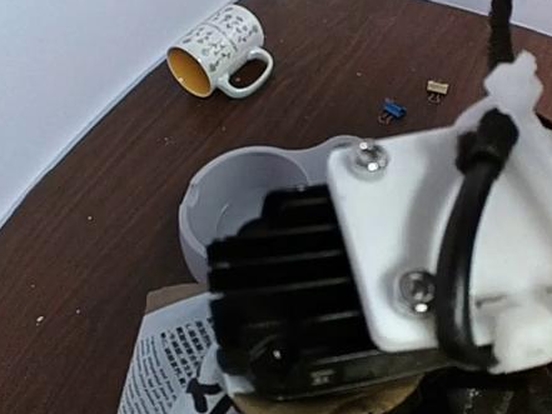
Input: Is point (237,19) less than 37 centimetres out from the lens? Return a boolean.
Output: false
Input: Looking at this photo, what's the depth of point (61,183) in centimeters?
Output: 54.0 centimetres
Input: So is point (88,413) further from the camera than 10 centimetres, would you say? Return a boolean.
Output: true
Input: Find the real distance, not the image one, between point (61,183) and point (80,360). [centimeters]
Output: 26.1 centimetres
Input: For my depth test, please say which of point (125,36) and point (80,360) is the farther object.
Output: point (125,36)
